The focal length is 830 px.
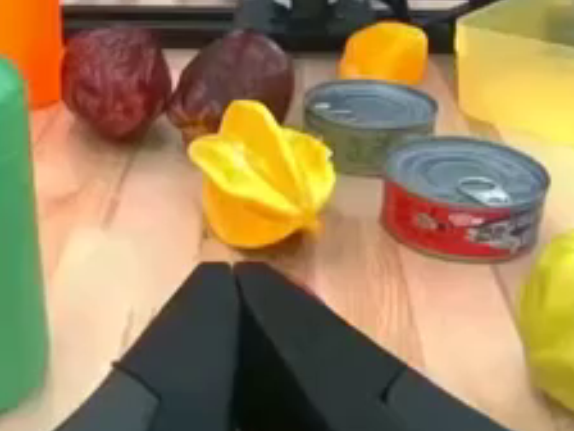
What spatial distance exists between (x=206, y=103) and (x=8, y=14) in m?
0.171

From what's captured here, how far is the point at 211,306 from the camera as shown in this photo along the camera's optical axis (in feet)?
0.295

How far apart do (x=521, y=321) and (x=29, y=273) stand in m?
0.194

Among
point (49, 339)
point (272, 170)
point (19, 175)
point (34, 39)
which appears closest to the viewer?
point (19, 175)

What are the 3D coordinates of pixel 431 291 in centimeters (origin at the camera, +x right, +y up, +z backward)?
(6.8, -3.6, -42.4)

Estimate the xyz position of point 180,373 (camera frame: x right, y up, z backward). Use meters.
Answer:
(-0.010, -0.014, -0.074)

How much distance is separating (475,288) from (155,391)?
37.3 centimetres

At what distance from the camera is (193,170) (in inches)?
20.60

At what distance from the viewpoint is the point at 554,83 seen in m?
0.573

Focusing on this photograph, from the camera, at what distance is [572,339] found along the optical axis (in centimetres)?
32.5

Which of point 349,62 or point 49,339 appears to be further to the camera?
point 349,62

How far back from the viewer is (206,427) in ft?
0.214

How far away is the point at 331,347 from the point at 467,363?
31.1cm

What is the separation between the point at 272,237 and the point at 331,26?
0.349 meters

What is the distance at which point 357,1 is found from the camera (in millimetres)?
754

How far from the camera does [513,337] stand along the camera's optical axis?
39.8cm

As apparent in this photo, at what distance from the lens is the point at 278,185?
42.6 cm

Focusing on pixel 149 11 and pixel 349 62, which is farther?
pixel 149 11

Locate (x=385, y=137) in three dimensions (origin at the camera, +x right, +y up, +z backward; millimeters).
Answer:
(58, 49, -520)

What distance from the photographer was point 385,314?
1.335 feet

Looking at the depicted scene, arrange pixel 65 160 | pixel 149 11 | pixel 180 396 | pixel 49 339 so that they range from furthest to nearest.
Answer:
pixel 149 11 → pixel 65 160 → pixel 49 339 → pixel 180 396

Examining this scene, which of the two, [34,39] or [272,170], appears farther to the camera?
[34,39]

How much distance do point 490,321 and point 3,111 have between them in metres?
0.245
